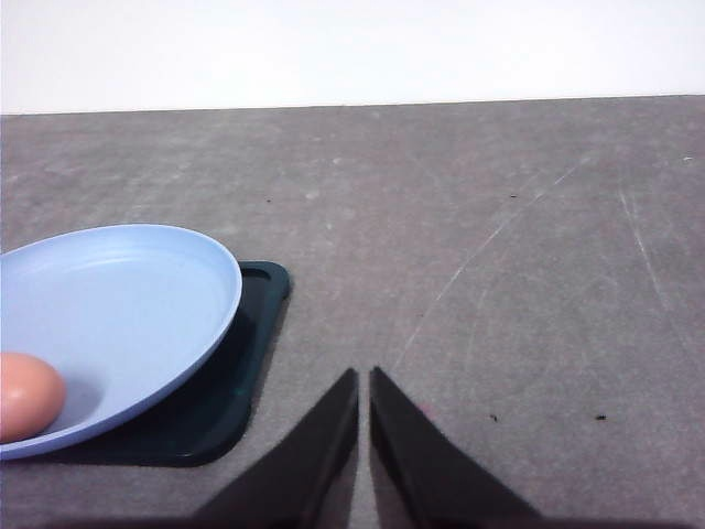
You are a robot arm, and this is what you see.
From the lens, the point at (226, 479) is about 9 inches away.
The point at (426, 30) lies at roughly 26 inches from the camera.
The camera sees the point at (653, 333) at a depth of 12 inches.
